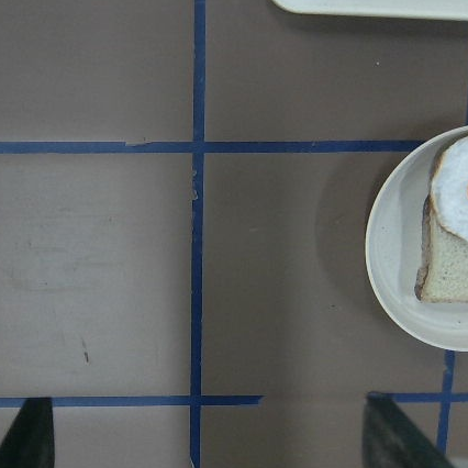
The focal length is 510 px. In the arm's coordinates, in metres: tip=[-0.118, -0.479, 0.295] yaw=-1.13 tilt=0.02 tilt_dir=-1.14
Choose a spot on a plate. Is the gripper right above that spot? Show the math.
Plate: pixel (450, 326)
Going straight down, the gripper lands at: (174, 252)
Error right in the image ≈ 0.252 m
Error up in the image ≈ -0.073 m
Image right, in the arm's axes = (cos(yaw), sin(yaw)) = (cos(-1.13), sin(-1.13)) = (0.427, -0.904)
Image up, in the arm's axes = (-sin(yaw), cos(yaw)) = (0.904, 0.427)
Move = error right * image right + error up * image up = 0.252 * (0.427, -0.904) + (-0.073) * (0.904, 0.427) = (0.042, -0.259) m
Goal = tip + move = (-0.118, -0.479) + (0.042, -0.259) = (-0.076, -0.738) m
Length of the move = sqrt(0.042^2 + (-0.259)^2) = 0.262 m
Lined up (within 0.02 m)? 0.262 >= 0.02, so no
